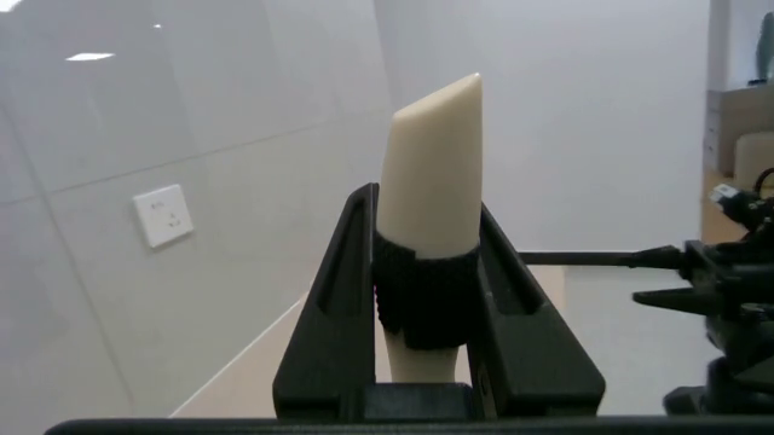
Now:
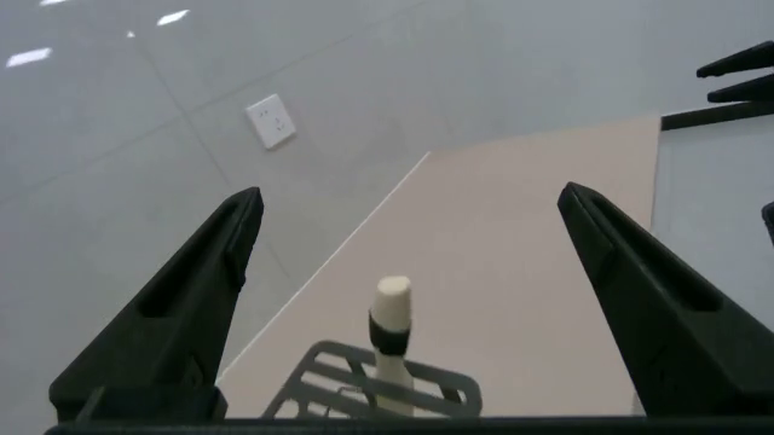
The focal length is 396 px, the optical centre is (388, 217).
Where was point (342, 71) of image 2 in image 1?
[263, 170]
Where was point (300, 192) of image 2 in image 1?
[182, 303]
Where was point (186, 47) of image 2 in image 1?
[72, 115]
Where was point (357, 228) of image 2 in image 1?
[245, 349]
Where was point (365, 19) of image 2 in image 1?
[298, 123]
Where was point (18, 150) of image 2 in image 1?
out of view
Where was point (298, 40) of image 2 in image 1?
[220, 131]
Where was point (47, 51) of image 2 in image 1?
out of view
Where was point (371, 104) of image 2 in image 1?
[289, 208]
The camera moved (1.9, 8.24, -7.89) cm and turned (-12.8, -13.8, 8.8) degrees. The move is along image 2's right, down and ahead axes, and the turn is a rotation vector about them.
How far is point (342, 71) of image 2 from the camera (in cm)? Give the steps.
In image 1: (263, 170)
Lens distortion: small
With the camera's turn undone = (263, 170) rotated by (12.8, 13.8, -8.8) degrees = (346, 94)
Shift in y = 94 - 71 = 23 px
Pixels from centre = 94 - 217 = -123 px
Depth = (focal length × move down - pixels from centre × move ahead) / shift = (396 × 8.24 - (-123) × (-7.89)) / 23 = (3263.04 - 970.47) / 23 = 2292.57 / 23 = 99.7 cm
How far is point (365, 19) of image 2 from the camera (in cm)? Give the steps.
In image 1: (298, 123)
Lens distortion: small
With the camera's turn undone = (298, 123) rotated by (12.8, 13.8, -8.8) degrees = (371, 36)
Shift in y = 36 - 19 = 17 px
Pixels from centre = 36 - 217 = -181 px
Depth = (focal length × move down - pixels from centre × move ahead) / shift = (396 × 8.24 - (-181) × (-7.89)) / 17 = (3263.04 - 1428.09) / 17 = 1834.95 / 17 = 107.9 cm
